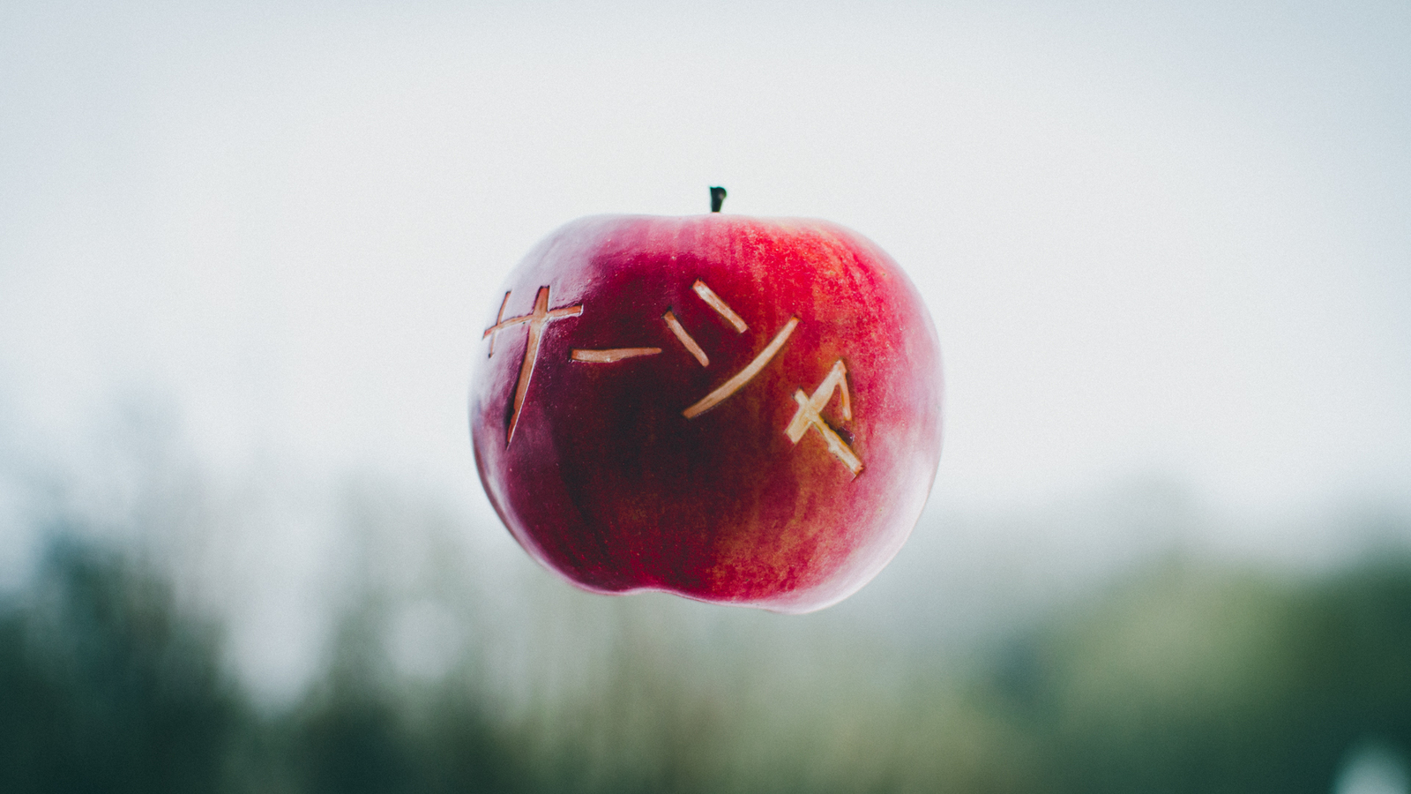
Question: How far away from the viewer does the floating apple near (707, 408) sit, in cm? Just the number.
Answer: 15

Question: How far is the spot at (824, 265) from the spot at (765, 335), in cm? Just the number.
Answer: 2

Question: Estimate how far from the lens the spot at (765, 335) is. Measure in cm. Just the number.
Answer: 15

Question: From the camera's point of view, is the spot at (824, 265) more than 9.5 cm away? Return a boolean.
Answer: true

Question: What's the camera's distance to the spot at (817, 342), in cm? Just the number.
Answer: 16

